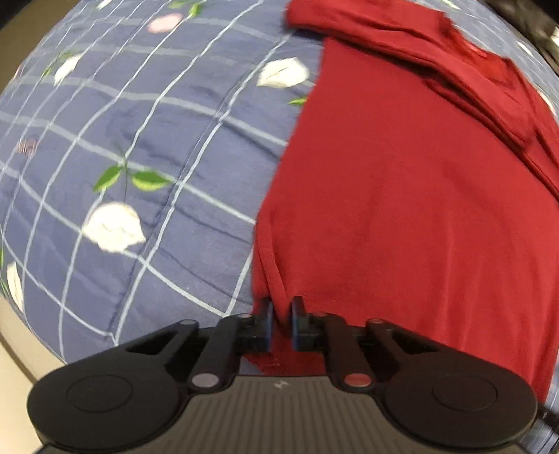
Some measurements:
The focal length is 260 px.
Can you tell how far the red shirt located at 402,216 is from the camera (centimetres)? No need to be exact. Around 18 cm.
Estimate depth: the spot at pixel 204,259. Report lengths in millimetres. Around 190 mm.
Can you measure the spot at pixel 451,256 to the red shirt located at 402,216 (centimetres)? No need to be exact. Around 6 cm.
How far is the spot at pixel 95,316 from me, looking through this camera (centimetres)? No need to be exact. Around 17 cm.
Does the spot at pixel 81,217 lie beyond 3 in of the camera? Yep.
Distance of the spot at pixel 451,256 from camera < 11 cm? Nope.
